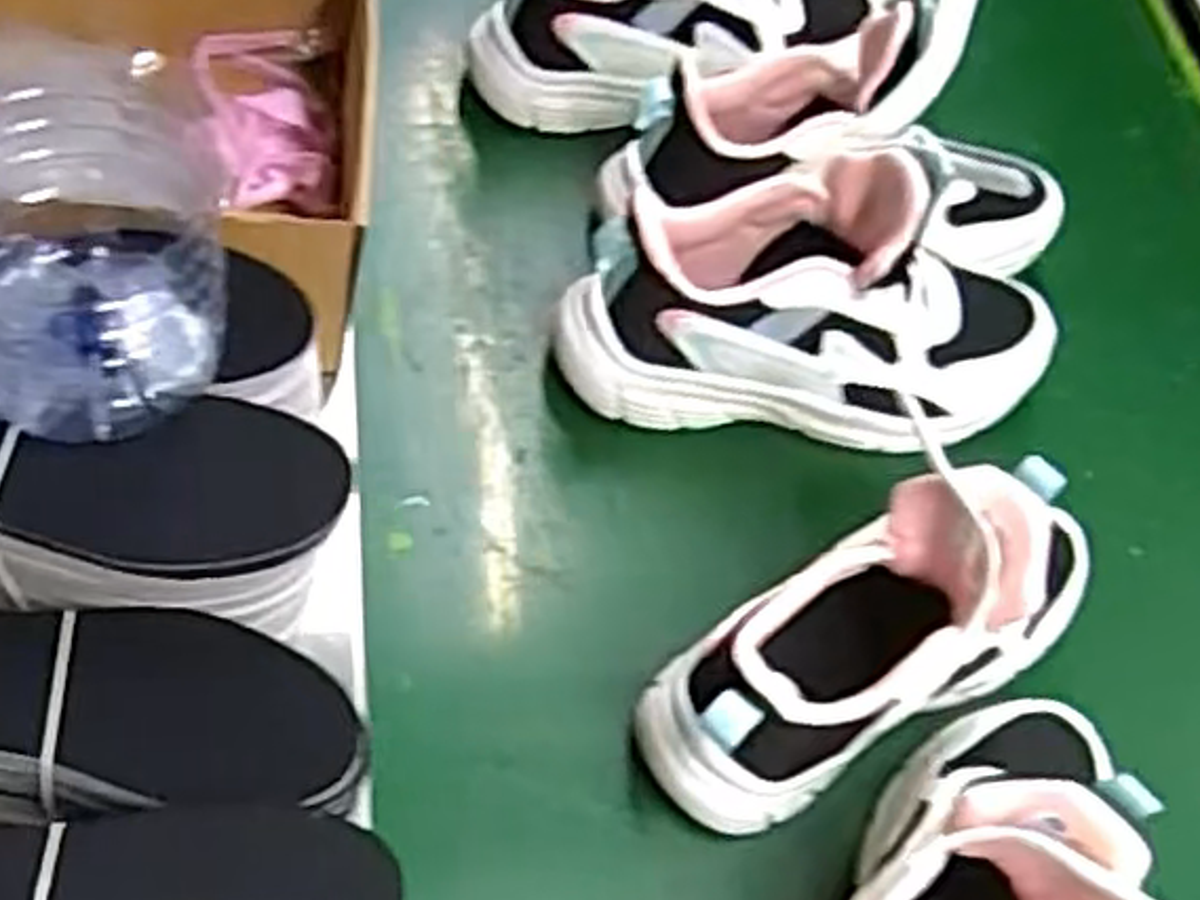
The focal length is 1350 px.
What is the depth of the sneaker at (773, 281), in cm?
65.5
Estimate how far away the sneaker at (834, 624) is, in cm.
56.1
